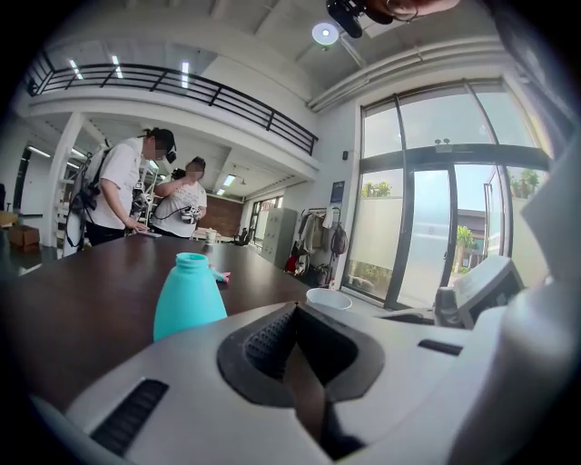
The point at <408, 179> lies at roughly 177.2 centimeters from the camera.
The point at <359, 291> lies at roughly 226.5 centimeters from the camera.
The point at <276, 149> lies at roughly 245.3 centimeters from the camera.
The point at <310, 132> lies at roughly 313.8 centimeters from the camera.
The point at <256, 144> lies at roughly 221.9 centimeters from the camera.
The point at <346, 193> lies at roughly 240.5 centimeters from the camera.
